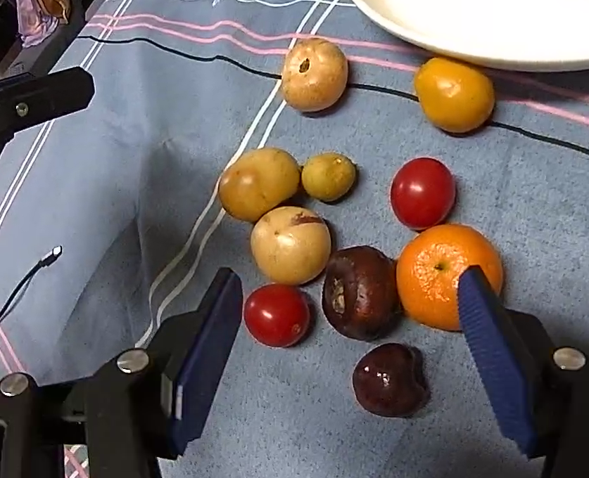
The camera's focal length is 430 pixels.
Give the range difference of pixel (39, 46) relative to pixel (542, 145).
[A] 1462 mm
[B] 2294 mm
[C] 931 mm
[D] 593 mm
Answer: A
